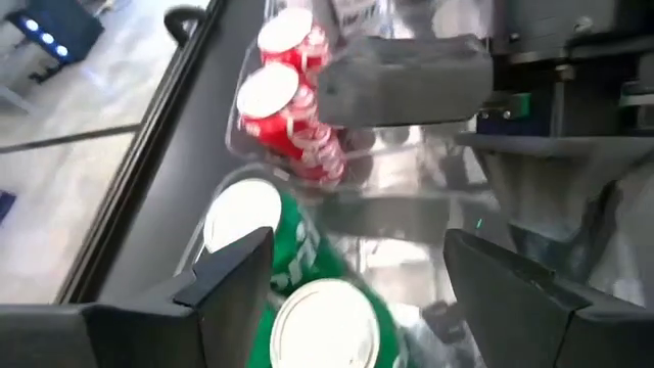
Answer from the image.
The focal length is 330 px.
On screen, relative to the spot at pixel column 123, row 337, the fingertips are higher.
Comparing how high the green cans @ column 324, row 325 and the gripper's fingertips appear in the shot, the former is lower.
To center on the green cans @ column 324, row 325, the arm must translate left.
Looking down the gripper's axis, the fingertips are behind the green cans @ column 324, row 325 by 3 cm.
